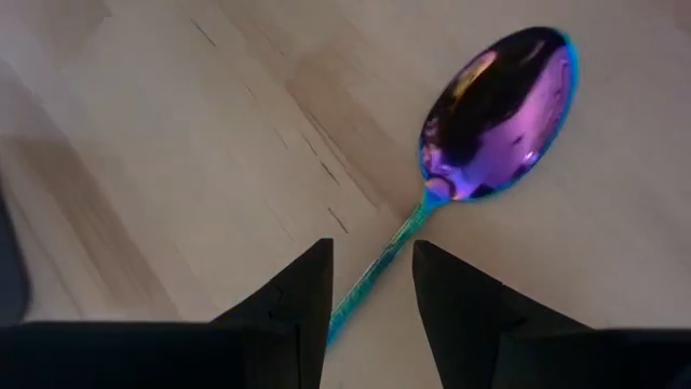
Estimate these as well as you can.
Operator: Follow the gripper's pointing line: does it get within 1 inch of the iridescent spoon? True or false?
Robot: False.
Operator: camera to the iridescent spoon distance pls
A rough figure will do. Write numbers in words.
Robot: Four inches.
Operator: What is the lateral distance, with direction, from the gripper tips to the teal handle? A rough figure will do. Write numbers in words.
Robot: One inch right.
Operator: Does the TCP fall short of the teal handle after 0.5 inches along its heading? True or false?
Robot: True.
